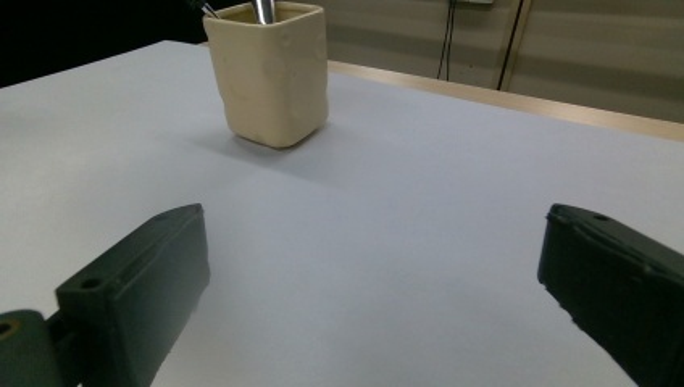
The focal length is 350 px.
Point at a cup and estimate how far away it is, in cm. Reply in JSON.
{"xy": [271, 73], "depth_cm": 27.2}
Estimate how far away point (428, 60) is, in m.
1.457
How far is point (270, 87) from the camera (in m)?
0.279
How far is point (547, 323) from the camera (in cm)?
18.2
